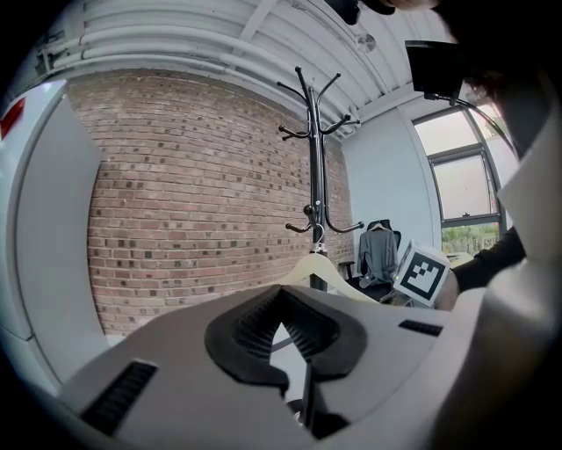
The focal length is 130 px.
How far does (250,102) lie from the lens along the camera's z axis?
1.04 meters

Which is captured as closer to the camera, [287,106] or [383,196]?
[287,106]

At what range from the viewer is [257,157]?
103.8 centimetres

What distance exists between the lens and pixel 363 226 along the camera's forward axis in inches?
14.22

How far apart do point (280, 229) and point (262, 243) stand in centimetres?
19.9

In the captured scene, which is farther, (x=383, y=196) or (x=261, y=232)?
(x=383, y=196)

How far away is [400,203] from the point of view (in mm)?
1316

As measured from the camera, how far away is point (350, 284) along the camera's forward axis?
1.31 m

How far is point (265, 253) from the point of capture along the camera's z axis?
1009 mm

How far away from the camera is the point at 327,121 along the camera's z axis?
152.7 cm

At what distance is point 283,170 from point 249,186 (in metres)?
0.39

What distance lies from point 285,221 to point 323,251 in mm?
807

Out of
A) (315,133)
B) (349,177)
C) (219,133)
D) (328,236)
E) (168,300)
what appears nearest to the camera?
(315,133)

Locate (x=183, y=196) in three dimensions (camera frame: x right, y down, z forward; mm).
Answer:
(-605, -172, 713)

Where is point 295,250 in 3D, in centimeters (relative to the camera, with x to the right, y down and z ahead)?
(13.2, 24.5, 118.0)

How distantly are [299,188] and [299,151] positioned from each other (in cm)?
45.2

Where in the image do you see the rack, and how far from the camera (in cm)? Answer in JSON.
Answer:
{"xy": [315, 159], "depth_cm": 39.4}

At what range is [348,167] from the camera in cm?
191.9
